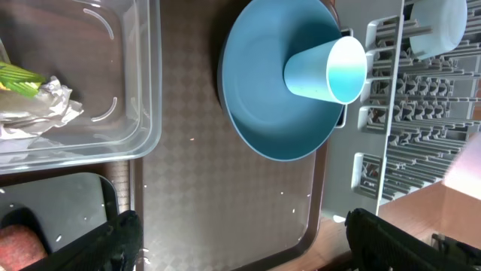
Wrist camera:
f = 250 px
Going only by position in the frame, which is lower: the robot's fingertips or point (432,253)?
Point (432,253)
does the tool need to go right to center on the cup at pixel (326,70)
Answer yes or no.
Yes
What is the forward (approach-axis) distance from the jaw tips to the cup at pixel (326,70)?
19.9 centimeters
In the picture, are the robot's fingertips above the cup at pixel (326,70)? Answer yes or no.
No
